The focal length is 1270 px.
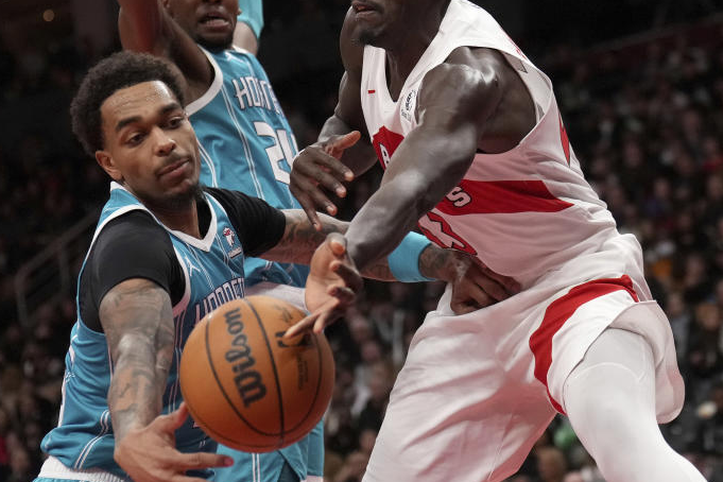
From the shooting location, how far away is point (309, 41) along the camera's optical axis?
1864 cm

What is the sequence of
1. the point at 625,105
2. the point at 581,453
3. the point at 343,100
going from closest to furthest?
the point at 343,100, the point at 581,453, the point at 625,105

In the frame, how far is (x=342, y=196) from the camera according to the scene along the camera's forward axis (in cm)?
363

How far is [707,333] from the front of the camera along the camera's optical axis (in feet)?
33.7

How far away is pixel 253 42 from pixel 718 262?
21.7 feet

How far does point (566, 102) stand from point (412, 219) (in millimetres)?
12862

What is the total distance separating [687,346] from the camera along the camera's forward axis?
1039 centimetres

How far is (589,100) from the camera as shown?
15670 mm

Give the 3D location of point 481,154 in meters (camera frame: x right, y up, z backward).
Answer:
(0.35, 0.26, -3.76)

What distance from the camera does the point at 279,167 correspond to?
16.1 feet

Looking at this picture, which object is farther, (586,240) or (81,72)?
(81,72)

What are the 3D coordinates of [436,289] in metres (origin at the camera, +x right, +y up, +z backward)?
(0.76, -0.48, -12.77)

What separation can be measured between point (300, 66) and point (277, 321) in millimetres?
15555

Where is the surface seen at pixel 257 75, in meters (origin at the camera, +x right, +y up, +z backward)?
(-0.42, 0.66, -5.08)

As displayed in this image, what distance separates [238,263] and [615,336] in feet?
3.70

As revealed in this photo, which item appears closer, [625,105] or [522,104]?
[522,104]

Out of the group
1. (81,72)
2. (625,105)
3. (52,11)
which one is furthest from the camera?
(52,11)

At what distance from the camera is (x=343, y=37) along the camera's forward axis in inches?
173

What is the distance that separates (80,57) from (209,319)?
18763 millimetres

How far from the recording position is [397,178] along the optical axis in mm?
3278

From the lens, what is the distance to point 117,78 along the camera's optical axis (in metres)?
3.73

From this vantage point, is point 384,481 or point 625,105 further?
point 625,105

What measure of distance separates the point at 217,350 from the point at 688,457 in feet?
22.8
